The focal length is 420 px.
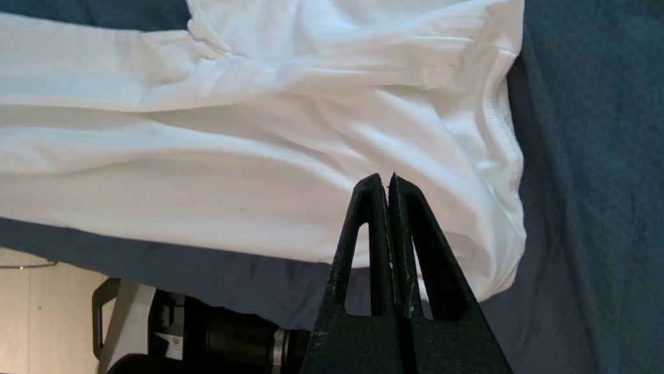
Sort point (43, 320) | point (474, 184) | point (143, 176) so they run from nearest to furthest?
point (474, 184), point (143, 176), point (43, 320)

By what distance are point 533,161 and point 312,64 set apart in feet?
0.569

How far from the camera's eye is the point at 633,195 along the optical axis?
0.970ft

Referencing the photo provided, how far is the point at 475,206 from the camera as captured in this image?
0.270 m

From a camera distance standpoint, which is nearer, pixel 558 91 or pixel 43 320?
pixel 558 91

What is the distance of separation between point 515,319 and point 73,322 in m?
1.237

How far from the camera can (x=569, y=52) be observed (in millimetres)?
287

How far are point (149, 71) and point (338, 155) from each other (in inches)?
6.20

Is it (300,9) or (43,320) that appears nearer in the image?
(300,9)

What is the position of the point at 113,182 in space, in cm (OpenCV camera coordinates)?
(-18.0, -0.3, 35.5)

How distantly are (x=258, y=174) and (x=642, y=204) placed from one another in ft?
0.932

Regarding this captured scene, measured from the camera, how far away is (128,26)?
34.5cm

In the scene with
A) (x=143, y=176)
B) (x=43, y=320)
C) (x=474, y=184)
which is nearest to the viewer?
(x=474, y=184)

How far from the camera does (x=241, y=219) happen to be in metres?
0.338

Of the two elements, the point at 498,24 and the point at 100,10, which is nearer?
the point at 498,24

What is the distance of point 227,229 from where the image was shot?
13.41 inches

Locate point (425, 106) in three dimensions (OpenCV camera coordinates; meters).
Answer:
(0.063, -0.055, 0.286)

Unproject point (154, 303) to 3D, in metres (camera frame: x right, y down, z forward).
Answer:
(-0.348, 0.228, 0.831)

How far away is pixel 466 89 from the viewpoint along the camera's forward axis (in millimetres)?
292

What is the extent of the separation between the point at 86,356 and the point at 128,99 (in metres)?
1.155

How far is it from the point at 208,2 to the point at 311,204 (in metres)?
0.164

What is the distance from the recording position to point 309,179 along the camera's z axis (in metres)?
0.316

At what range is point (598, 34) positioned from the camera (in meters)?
0.282
